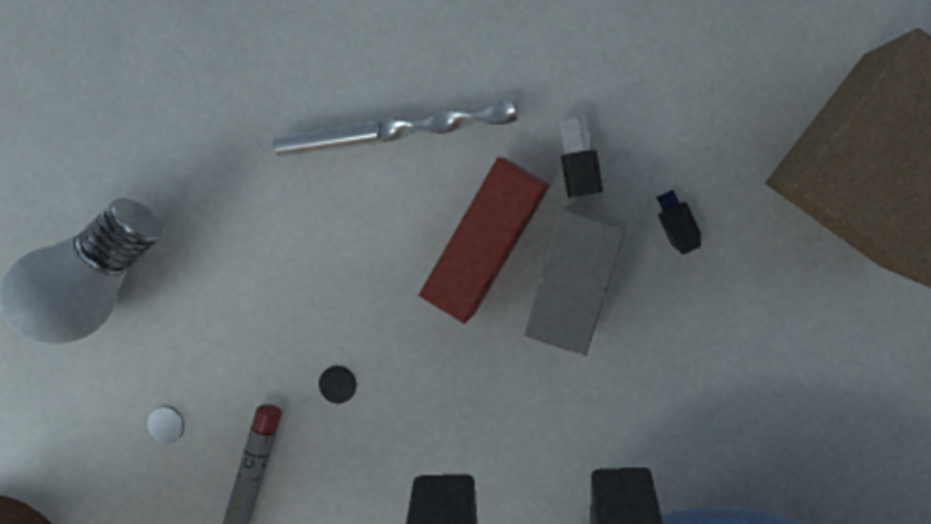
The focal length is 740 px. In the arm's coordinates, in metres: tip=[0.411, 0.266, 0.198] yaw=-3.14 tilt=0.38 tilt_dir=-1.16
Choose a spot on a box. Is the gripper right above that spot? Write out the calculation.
Box: pixel (914, 157)
Where the gripper would land: (598, 299)
Error right in the picture ≈ 0.112 m
Error up in the picture ≈ 0.054 m
Picture right, in the arm's axes = (cos(yaw), sin(yaw)) = (cos(-3.14), sin(-3.14)) = (-1.000, -0.002)
Picture up, in the arm's axes = (-sin(yaw), cos(yaw)) = (0.002, -1.000)
Move = error right × picture right + error up × picture up = 0.112 × (-1.000, -0.002) + 0.054 × (0.002, -1.000) = (-0.112, -0.054) m
New position = tip + move = (0.411, 0.266) + (-0.112, -0.054) = (0.299, 0.212) m
Length of the move = √((-0.112)² + (-0.054)²) = 0.124 m
Lined up (within 0.02 m)? 0.124 ≥ 0.02, so no
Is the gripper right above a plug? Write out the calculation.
Plug: pixel (679, 223)
Where the gripper would land: (598, 299)
Error right in the picture ≈ 0.034 m
Error up in the picture ≈ 0.028 m
Picture right, in the arm's axes = (cos(yaw), sin(yaw)) = (cos(-3.14), sin(-3.14)) = (-1.000, -0.002)
Picture up, in the arm's axes = (-sin(yaw), cos(yaw)) = (0.002, -1.000)
Move = error right × picture right + error up × picture up = 0.034 × (-1.000, -0.002) + 0.028 × (0.002, -1.000) = (-0.034, -0.028) m
New position = tip + move = (0.411, 0.266) + (-0.034, -0.028) = (0.377, 0.238) m
Length of the move = √((-0.034)² + (-0.028)²) = 0.044 m
Lined up (within 0.02 m)? 0.044 ≥ 0.02, so no
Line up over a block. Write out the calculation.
Block: pixel (483, 240)
Where the gripper would land: (598, 299)
Error right in the picture ≈ -0.050 m
Error up in the picture ≈ 0.023 m
Picture right, in the arm's axes = (cos(yaw), sin(yaw)) = (cos(-3.14), sin(-3.14)) = (-1.000, -0.002)
Picture up, in the arm's axes = (-sin(yaw), cos(yaw)) = (0.002, -1.000)
Move = error right × picture right + error up × picture up = -0.050 × (-1.000, -0.002) + 0.023 × (0.002, -1.000) = (0.050, -0.023) m
New position = tip + move = (0.411, 0.266) + (0.050, -0.023) = (0.461, 0.243) m
Length of the move = √(0.050² + (-0.023)²) = 0.055 m
Already lined up (within 0.02 m)? 0.055 ≥ 0.02, so no
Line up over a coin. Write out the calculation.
Coin: pixel (338, 383)
Where the gripper would land: (598, 299)
Error right in the picture ≈ -0.126 m
Error up in the picture ≈ -0.047 m
Picture right, in the arm's axes = (cos(yaw), sin(yaw)) = (cos(-3.14), sin(-3.14)) = (-1.000, -0.002)
Picture up, in the arm's axes = (-sin(yaw), cos(yaw)) = (0.002, -1.000)
Move = error right × picture right + error up × picture up = -0.126 × (-1.000, -0.002) + (-0.047) × (0.002, -1.000) = (0.126, 0.047) m
New position = tip + move = (0.411, 0.266) + (0.126, 0.047) = (0.537, 0.313) m
Length of the move = √(0.126² + 0.047²) = 0.134 m
Already lined up (within 0.02 m)? 0.134 ≥ 0.02, so no
